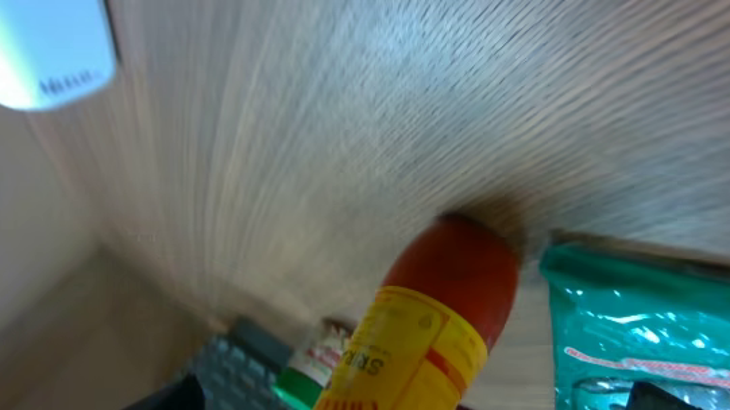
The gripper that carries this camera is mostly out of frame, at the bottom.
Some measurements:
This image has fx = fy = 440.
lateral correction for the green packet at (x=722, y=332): right
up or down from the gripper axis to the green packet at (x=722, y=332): down
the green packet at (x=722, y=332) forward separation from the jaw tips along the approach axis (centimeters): 6.3
